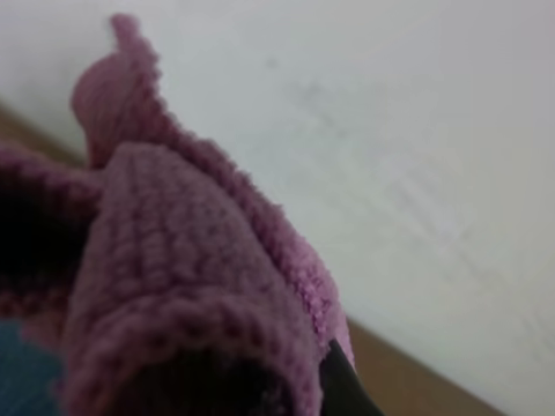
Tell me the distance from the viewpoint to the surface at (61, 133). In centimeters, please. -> About 30.0 cm.
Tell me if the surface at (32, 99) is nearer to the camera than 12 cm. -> No.
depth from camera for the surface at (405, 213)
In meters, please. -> About 0.343 m.
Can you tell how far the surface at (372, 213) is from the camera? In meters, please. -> About 0.348 m.
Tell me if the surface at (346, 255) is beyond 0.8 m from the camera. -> No.
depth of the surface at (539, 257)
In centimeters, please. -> About 35.9 cm.
